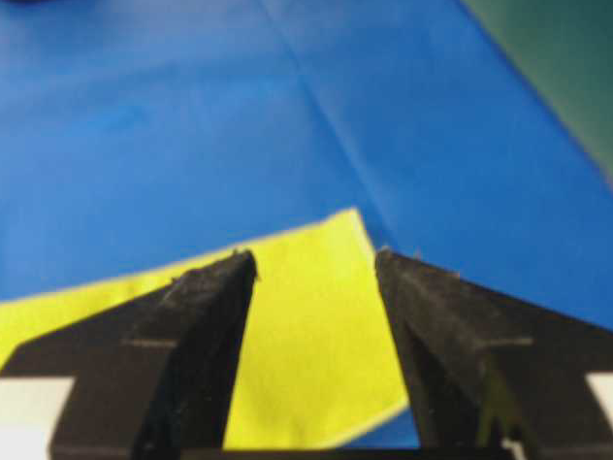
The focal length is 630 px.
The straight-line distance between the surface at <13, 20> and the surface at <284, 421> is 0.461 m.
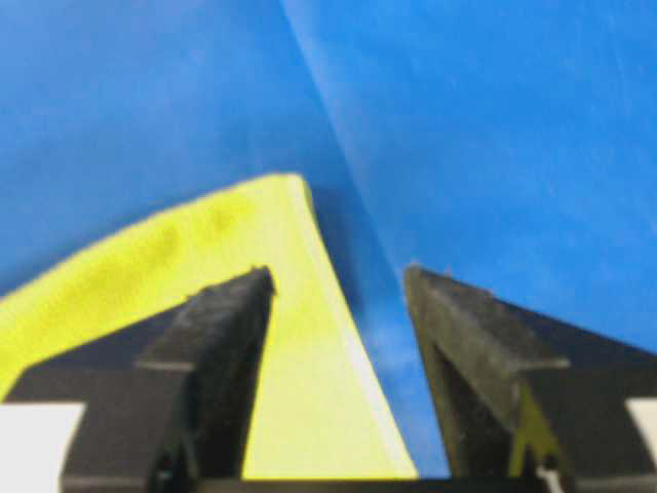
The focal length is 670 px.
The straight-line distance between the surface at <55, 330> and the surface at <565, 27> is 0.242 m.
